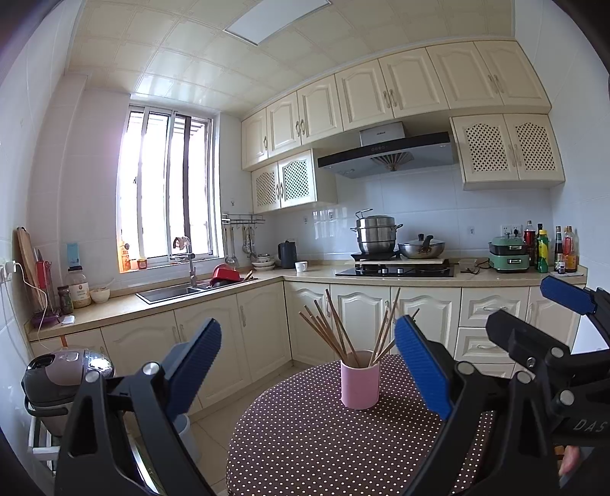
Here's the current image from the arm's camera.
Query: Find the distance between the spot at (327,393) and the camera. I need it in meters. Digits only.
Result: 0.51
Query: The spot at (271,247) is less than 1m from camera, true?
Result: no
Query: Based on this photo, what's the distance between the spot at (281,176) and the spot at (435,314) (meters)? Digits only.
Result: 1.71
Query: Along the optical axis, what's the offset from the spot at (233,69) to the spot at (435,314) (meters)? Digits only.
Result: -0.22
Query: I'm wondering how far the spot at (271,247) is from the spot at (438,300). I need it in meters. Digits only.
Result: 1.82
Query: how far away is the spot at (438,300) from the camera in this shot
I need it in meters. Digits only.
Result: 1.15
